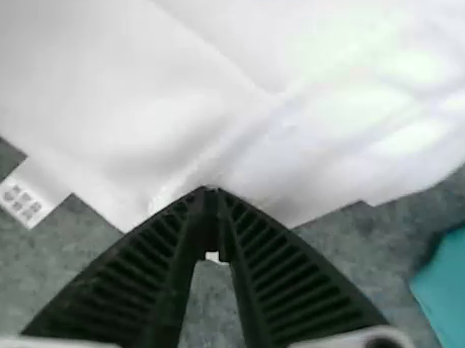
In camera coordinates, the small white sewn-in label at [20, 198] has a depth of 15.5 centimetres.
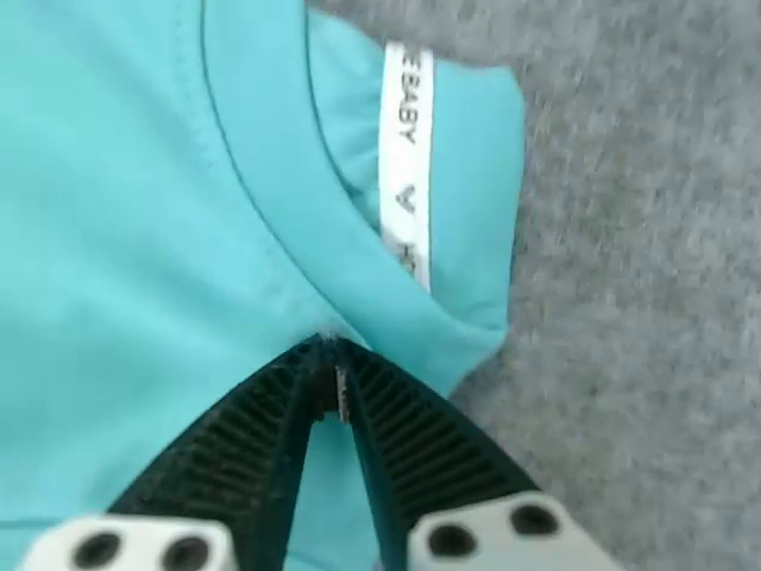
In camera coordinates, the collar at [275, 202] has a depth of 13.5 centimetres.
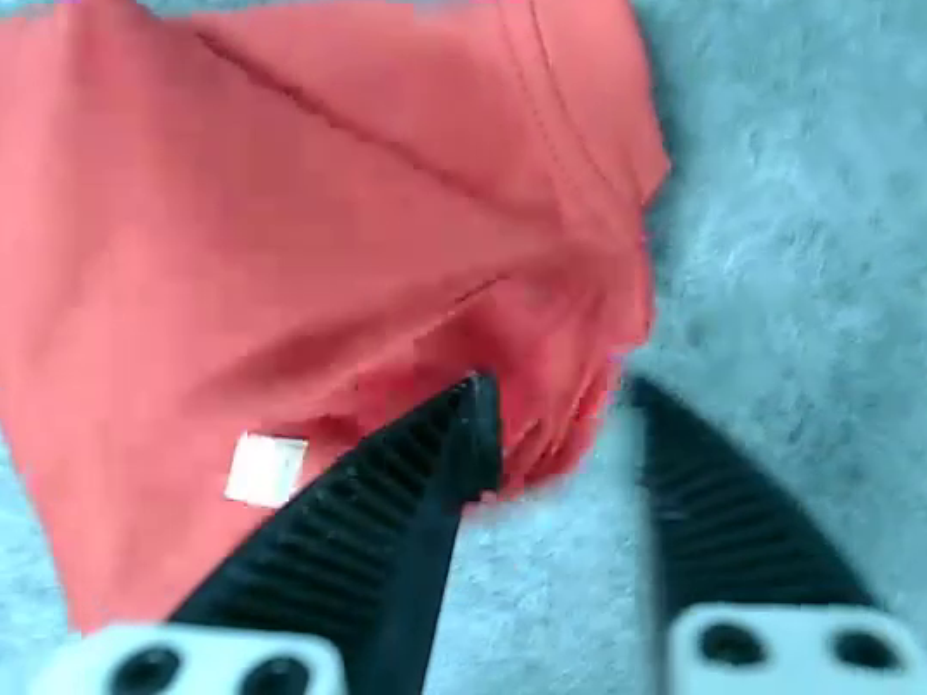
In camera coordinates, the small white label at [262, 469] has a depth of 17.2 centimetres.
